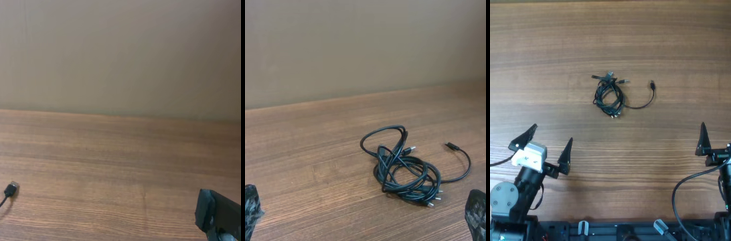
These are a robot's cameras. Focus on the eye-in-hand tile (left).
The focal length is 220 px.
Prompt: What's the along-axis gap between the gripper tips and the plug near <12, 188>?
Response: 19.6 cm.

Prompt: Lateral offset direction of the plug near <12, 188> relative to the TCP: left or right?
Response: Left, judging by the image.

